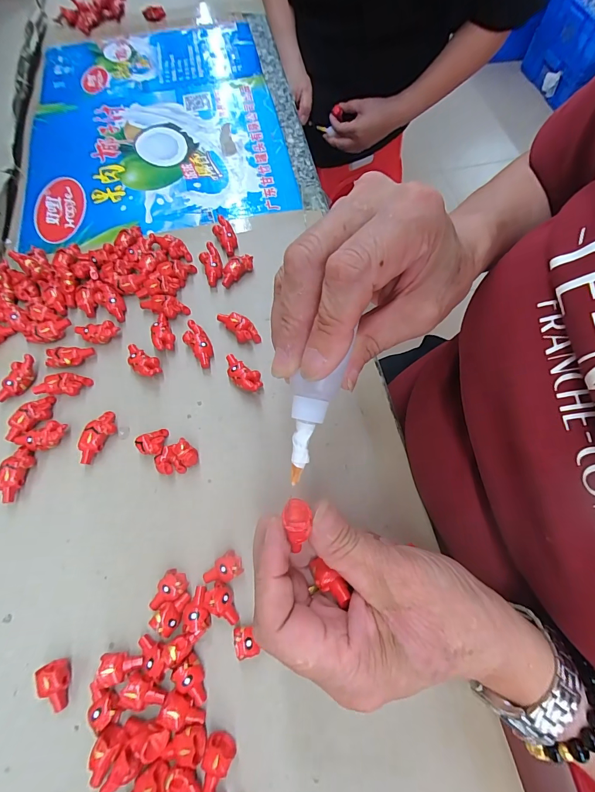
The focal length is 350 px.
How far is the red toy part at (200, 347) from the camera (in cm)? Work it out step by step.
Endpoints: (187, 321), (213, 357)
True span ≈ 3.8 cm
Span in pixels = √((213 - 187)² + (357 - 321)²) = 44 px
Distance from the camera = focal length · true span / span in pixels = 350 · 3.8 / 44 = 30.2 cm
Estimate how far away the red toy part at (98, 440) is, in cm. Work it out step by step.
Endpoints: (115, 416), (80, 459)
True span ≈ 4.3 cm
Span in pixels = √((115 - 80)² + (459 - 416)²) = 55 px
Distance from the camera = focal length · true span / span in pixels = 350 · 4.3 / 55 = 27.4 cm
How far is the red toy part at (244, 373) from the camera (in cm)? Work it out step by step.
Endpoints: (226, 360), (263, 384)
True span ≈ 3.6 cm
Span in pixels = √((263 - 226)² + (384 - 360)²) = 44 px
Distance from the camera = focal length · true span / span in pixels = 350 · 3.6 / 44 = 28.6 cm
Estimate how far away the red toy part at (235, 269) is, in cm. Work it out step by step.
Endpoints: (221, 280), (253, 258)
True span ≈ 3.7 cm
Span in pixels = √((253 - 221)² + (280 - 258)²) = 39 px
Distance from the camera = focal length · true span / span in pixels = 350 · 3.7 / 39 = 33.2 cm
